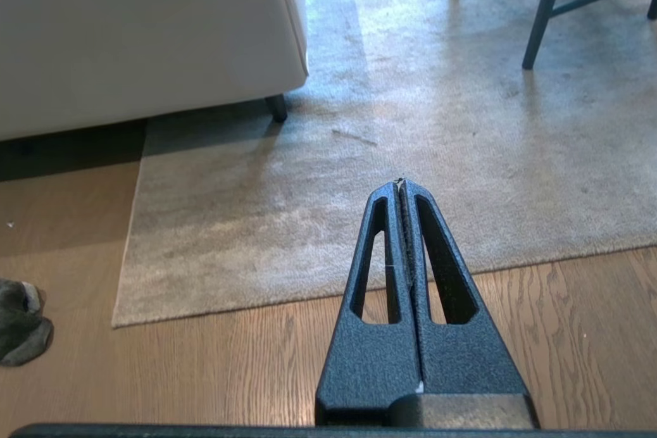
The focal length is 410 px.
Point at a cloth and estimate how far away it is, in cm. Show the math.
Location: (12, 321)
Endpoints: (9, 366), (24, 282)
Size in pixels = sqrt((24 - 9)^2 + (366 - 282)^2) = 85 px
Actual size ≈ 15.5 cm
Depth = focal length * actual size / size in pixels = 410 * 15.5 / 85 = 74.8 cm
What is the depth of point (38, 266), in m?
0.85
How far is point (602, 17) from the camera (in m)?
1.06
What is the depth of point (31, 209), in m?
0.93
